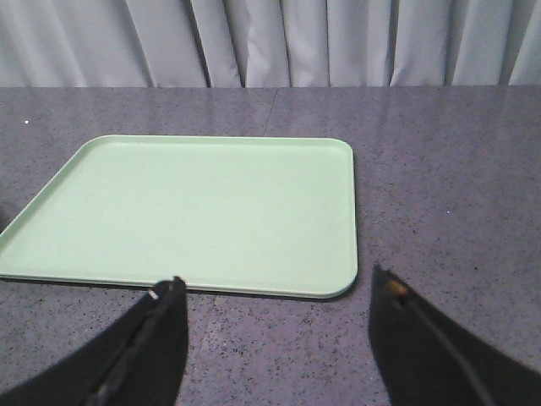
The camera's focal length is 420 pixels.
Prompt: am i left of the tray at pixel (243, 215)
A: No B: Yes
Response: A

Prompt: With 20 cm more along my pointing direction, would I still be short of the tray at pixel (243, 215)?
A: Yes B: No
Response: A

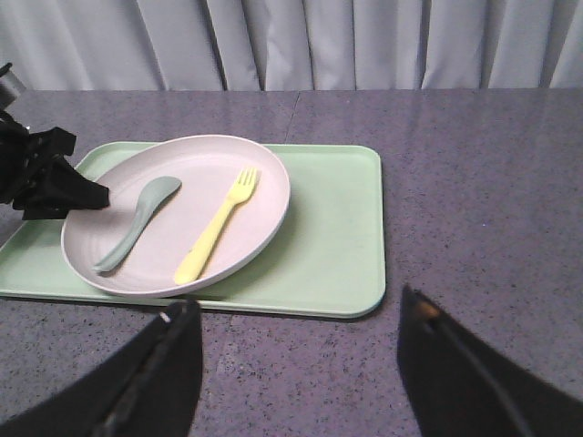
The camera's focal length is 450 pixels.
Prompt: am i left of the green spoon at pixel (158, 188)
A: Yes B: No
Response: B

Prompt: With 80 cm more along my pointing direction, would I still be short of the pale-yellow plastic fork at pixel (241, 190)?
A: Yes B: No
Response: B

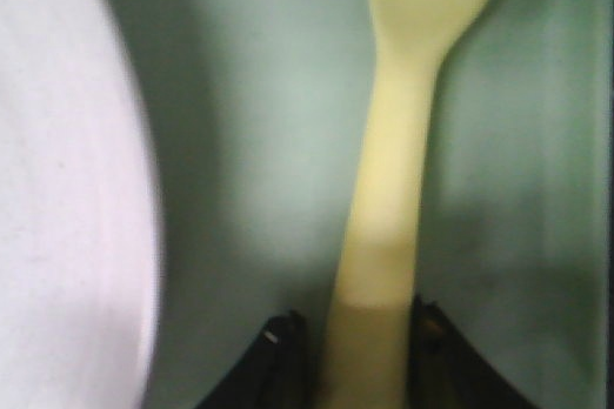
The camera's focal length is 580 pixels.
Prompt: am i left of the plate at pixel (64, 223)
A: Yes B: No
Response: B

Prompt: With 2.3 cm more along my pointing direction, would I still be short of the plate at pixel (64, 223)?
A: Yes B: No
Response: B

